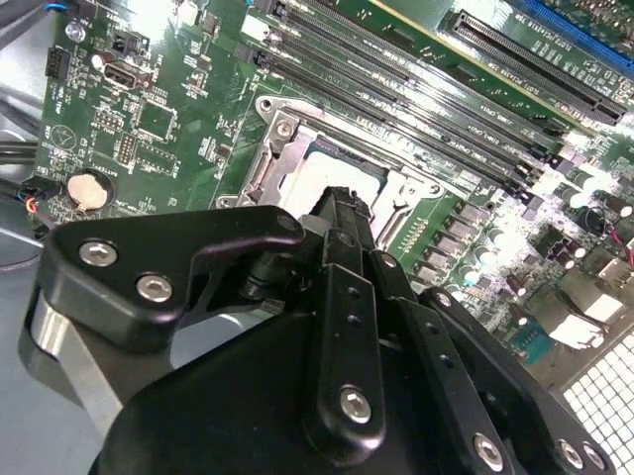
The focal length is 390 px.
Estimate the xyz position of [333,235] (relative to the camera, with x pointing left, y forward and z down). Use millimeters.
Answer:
(-5, 119, 0)

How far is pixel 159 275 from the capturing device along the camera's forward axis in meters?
0.07

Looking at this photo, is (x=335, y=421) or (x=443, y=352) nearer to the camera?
(x=335, y=421)

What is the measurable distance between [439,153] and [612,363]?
140 millimetres

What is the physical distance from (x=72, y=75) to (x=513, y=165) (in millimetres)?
213

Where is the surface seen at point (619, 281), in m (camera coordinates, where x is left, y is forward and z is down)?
(-0.163, 0.207, 0.025)

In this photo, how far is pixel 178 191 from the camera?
0.20m

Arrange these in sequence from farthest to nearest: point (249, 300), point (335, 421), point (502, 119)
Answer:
point (502, 119) > point (249, 300) > point (335, 421)

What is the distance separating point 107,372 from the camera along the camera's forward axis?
63 millimetres

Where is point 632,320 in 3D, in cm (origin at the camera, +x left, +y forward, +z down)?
(-16.1, 19.7, 4.3)

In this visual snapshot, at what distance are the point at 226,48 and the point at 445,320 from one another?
5.72 inches

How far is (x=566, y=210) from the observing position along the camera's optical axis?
0.677ft

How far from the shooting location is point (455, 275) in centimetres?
22.6

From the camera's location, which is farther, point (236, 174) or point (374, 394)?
point (236, 174)

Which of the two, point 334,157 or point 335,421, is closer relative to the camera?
point 335,421

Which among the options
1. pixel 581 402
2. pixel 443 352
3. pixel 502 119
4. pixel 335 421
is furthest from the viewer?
pixel 581 402

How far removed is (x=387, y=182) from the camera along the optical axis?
0.19 m

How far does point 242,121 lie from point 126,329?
0.14 m

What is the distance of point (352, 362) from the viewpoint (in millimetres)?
71

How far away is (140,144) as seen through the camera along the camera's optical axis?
0.19 metres

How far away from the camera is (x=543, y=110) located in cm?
15.5

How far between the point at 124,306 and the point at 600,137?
219mm

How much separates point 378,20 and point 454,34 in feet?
0.13
